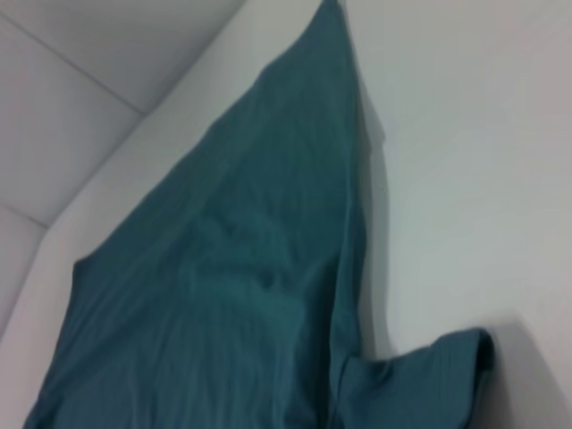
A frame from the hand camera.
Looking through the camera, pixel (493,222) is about 0.267 meters away.
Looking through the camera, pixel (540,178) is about 0.259 meters away.
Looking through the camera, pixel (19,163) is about 1.079 meters away.
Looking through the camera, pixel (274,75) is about 0.590 meters away.
